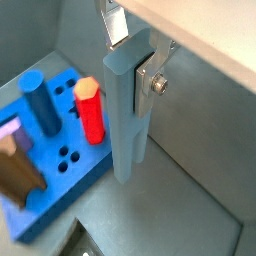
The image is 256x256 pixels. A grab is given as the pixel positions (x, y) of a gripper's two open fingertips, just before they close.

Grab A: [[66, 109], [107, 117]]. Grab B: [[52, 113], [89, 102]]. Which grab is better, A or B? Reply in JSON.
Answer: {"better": "A", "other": "finger_hits_object"}

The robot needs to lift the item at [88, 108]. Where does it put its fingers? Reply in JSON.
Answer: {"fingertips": [[71, 110], [106, 99]]}

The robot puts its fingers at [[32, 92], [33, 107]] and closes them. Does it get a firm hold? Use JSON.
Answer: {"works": false, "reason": "too_narrow"}

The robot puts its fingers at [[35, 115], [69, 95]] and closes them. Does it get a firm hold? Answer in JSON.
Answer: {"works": false, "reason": "slips"}

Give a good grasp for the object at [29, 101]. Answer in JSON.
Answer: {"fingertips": [[21, 108], [54, 88]]}

